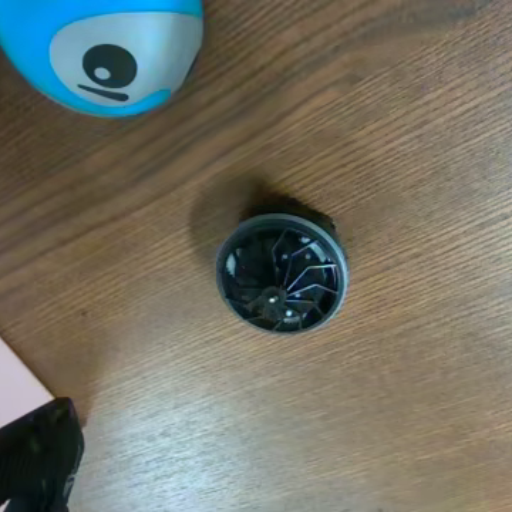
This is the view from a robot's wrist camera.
**Question:** Under 5 centimetres from my fingertips to the black round disc toy @ column 280, row 265? (yes/no)
**Answer:** no

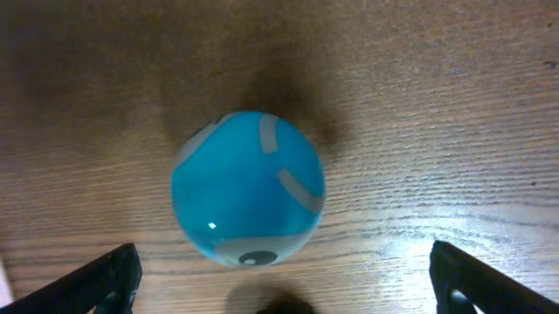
**Question:** Under 1 centimetre from my fingertips to the blue toy? (yes/no)
**Answer:** no

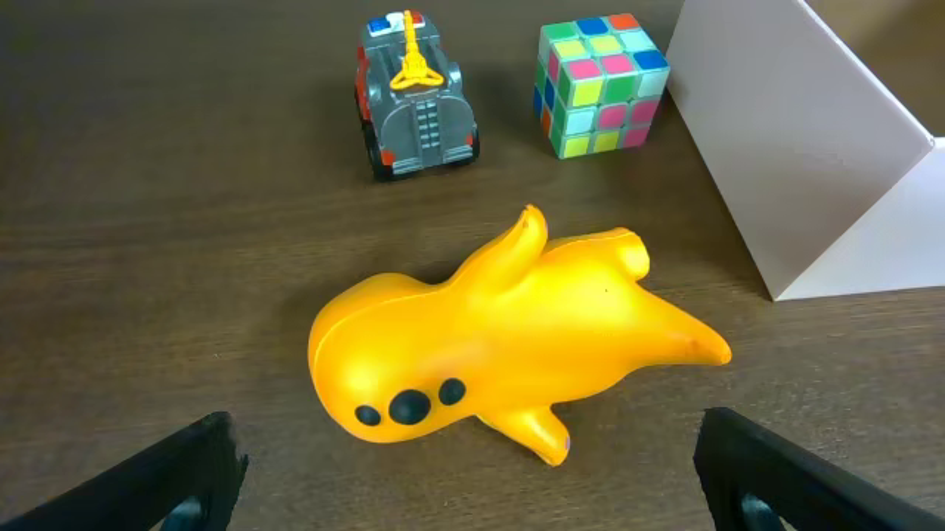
**Question:** Under 50 centimetres from my fingertips to the coloured puzzle cube? (yes/no)
**Answer:** yes

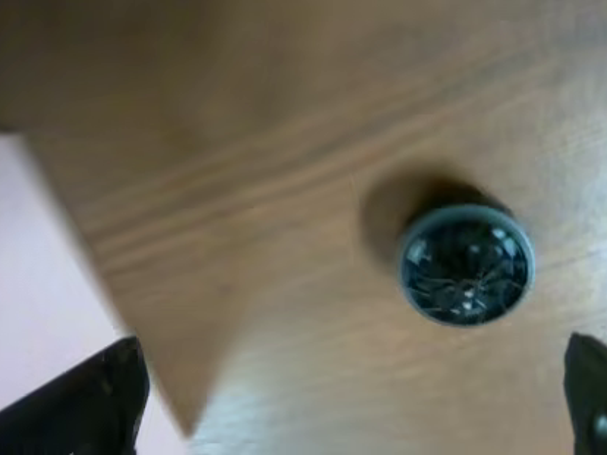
**Question:** Under 4.8 centimetres from my fingertips to the black round disc toy? (yes/no)
**Answer:** no

